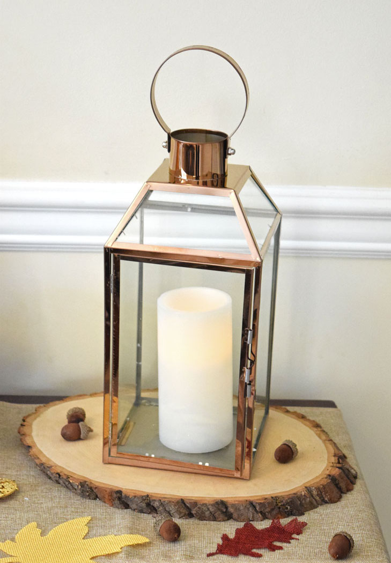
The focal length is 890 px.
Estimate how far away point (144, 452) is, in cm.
88.5
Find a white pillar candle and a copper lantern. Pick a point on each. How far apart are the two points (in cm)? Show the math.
White pillar candle: at (196, 369), depth ~ 85.3 cm
Copper lantern: at (191, 309), depth ~ 87.0 cm
Offset across the image ~ 5.8 cm
Depth offset = 87.0 - 85.3 = 1.7 cm
Total distance = sqrt(offset across the image**2 + depth offset**2) = sqrt(5.8**2 + 1.7**2) = 6.0 cm
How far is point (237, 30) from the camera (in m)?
0.936
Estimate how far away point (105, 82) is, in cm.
96.0
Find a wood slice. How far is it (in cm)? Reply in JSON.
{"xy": [193, 489], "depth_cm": 84.5}
